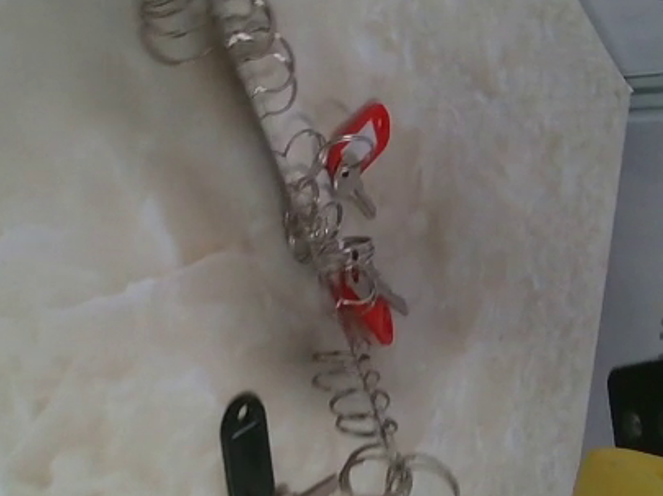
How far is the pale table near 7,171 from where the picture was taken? 153mm
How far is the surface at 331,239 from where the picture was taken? 265mm
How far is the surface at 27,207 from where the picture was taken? 158mm
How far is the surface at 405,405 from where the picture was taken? 326mm
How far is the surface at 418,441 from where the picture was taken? 339mm
